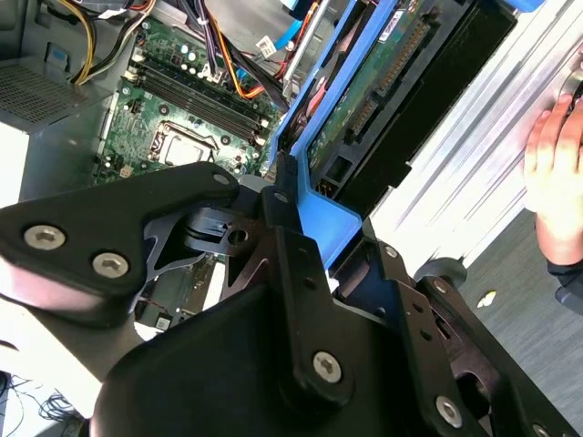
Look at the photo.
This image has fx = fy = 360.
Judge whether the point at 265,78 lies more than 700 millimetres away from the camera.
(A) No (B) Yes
(A)
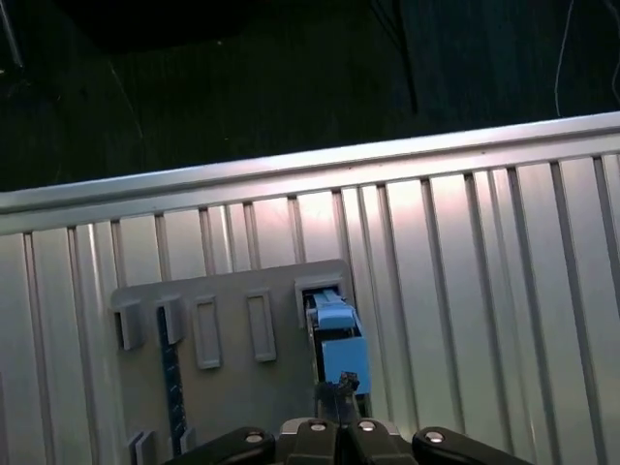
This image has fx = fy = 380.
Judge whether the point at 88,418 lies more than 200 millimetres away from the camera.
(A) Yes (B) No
(A)
